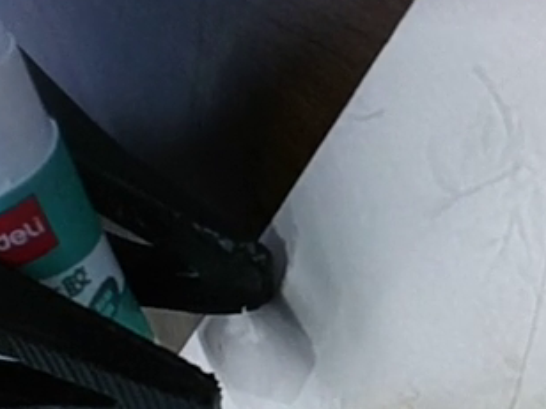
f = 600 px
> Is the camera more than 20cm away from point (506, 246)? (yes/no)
no
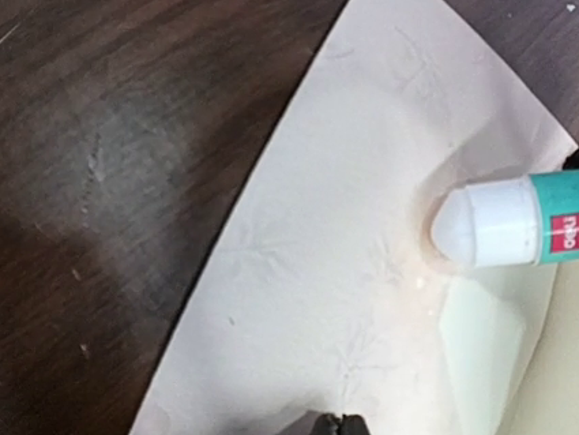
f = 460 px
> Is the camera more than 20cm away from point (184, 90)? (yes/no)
no
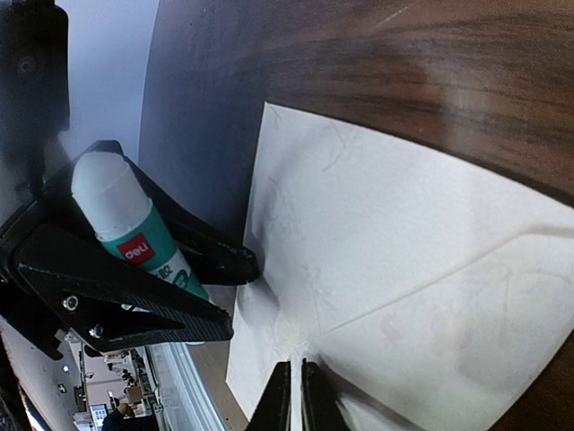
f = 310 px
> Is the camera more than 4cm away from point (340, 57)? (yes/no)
yes
